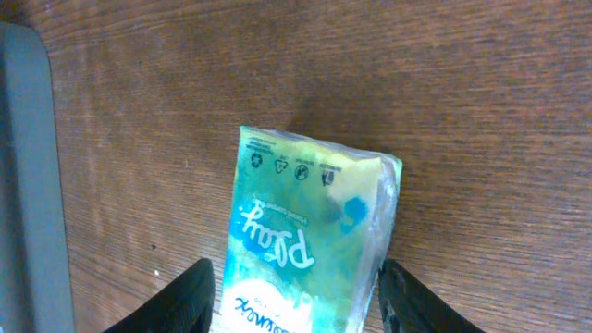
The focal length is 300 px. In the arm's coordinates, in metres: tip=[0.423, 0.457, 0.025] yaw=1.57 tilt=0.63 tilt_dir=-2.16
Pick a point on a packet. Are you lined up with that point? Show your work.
Packet: at (315, 197)
Where the gripper would land, going straight down: (292, 275)
Offset right in the picture ≈ 0.012 m
Offset up in the picture ≈ 0.028 m
Picture right, in the arm's axes = (cos(yaw), sin(yaw)) = (cos(1.57), sin(1.57)) = (0.001, 1.000)
Picture up, in the arm's axes = (-sin(yaw), cos(yaw)) = (-1.000, 0.001)
Move = offset right · picture right + offset up · picture up = 0.012 · (0.001, 1.000) + 0.028 · (-1.000, 0.001) = (-0.028, 0.012) m
Target = tip + move = (0.423, 0.457) + (-0.028, 0.012) = (0.395, 0.469) m
Distance to move = √((-0.028)² + 0.012²) = 0.030 m
Lined up (within 0.02 m)? 0.030 ≥ 0.02, so no
